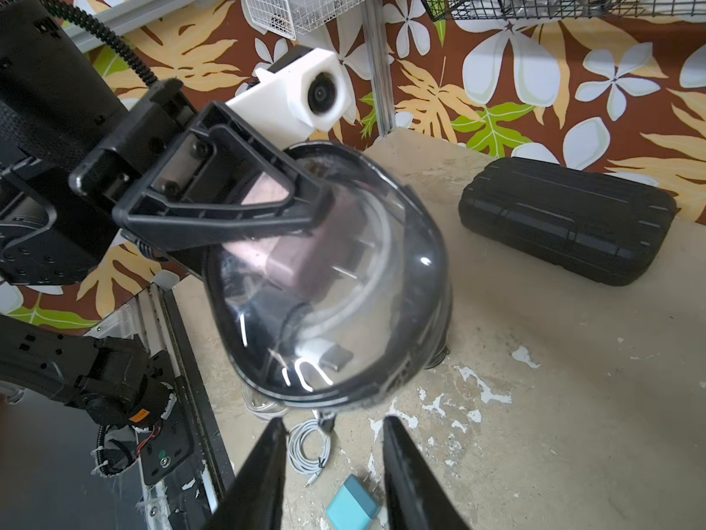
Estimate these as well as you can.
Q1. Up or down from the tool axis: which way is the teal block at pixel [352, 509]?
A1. down

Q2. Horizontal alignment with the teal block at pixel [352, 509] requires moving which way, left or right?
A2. right

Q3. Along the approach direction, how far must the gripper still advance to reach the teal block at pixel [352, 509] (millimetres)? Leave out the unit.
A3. 110

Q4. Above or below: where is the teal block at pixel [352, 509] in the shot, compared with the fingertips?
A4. below

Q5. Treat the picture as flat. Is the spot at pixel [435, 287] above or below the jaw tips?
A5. above

